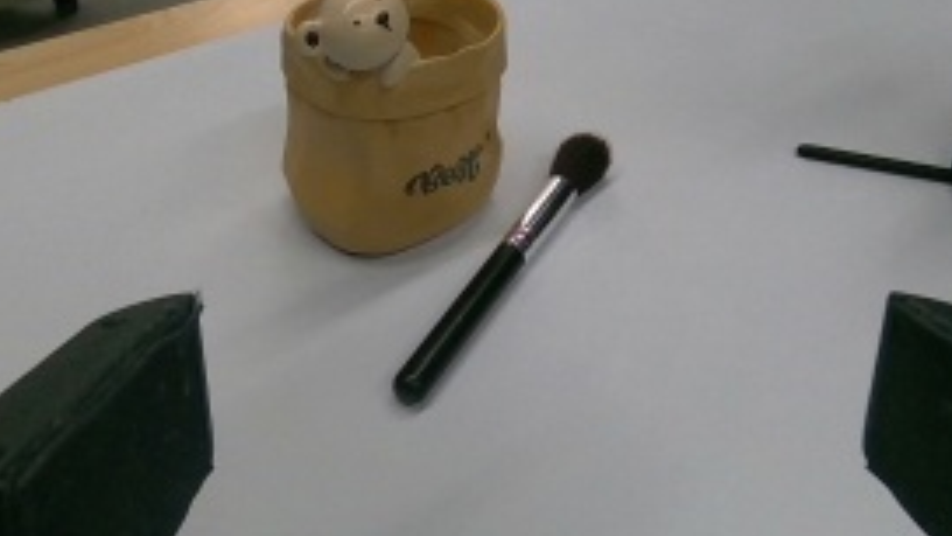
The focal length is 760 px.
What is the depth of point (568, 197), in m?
0.304
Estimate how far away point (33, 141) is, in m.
0.336
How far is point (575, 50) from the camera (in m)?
0.410
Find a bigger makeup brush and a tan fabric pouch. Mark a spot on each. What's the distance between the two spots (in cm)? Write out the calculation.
Bigger makeup brush: at (498, 275), depth ≈ 27.1 cm
Tan fabric pouch: at (397, 127), depth ≈ 25.0 cm
Difference in the image plane ≈ 5.9 cm
Depth difference = 27.1 − 25.0 = 2.1 cm
Distance = √(difference in the image plane² + depth difference²) = √(5.9² + 2.1²) = 6.3 cm
